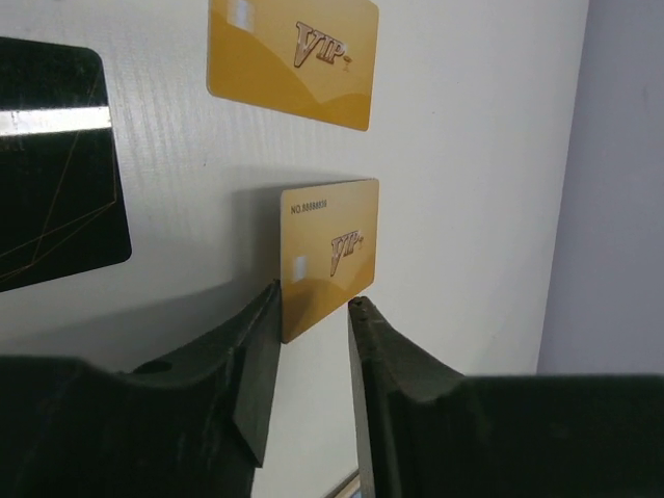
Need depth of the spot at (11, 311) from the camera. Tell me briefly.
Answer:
It's about 9.2 cm away.
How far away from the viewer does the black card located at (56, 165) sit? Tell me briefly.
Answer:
Its depth is about 9.4 cm.
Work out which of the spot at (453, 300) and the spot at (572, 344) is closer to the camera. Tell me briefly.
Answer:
That's the spot at (453, 300).
